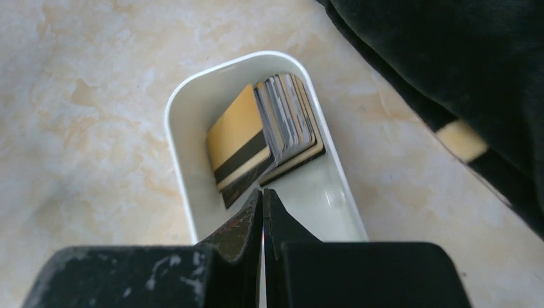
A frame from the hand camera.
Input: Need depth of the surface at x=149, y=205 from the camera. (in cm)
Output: About 26.3 cm.
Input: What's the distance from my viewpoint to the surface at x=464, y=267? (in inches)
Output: About 8.5 in.
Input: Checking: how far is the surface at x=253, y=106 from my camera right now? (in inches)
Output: About 7.5 in.
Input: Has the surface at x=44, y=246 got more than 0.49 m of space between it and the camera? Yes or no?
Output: No.
